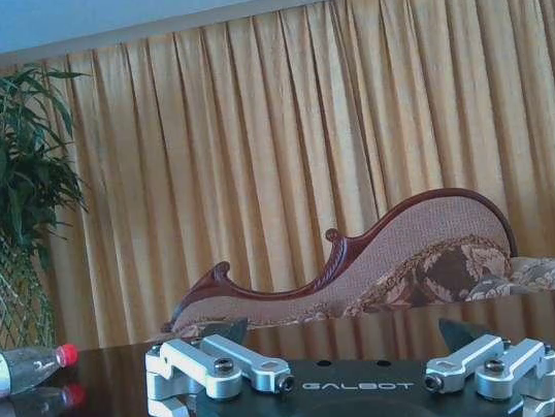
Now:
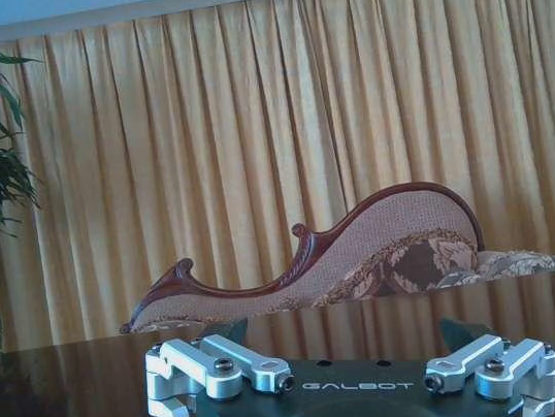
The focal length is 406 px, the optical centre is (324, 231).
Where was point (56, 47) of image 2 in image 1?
[102, 61]
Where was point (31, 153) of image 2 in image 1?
[79, 160]
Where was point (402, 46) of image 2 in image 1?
[434, 52]
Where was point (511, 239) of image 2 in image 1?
[545, 246]
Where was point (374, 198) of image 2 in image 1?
[407, 204]
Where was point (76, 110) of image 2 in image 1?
[120, 120]
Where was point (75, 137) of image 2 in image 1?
[119, 145]
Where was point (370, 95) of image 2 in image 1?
[402, 101]
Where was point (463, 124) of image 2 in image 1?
[496, 128]
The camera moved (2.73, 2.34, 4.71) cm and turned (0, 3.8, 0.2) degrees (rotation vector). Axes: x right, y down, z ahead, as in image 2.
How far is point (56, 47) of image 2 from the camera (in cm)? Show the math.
Match in image 1: (102, 61)
Lens distortion: small
Corrected for the turn = (102, 61) rotated by (0, -3.8, -0.2) degrees = (65, 55)
Disparity in x = 65 − 56 = 9 px, too small to triangulate
Depth ≈ 242.2 cm
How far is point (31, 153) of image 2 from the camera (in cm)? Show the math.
Match in image 1: (79, 160)
Lens distortion: small
Corrected for the turn = (79, 160) rotated by (0, -3.8, -0.2) degrees = (40, 158)
Disparity in x = 40 − 31 = 9 px, too small to triangulate
Depth ≈ 242.4 cm
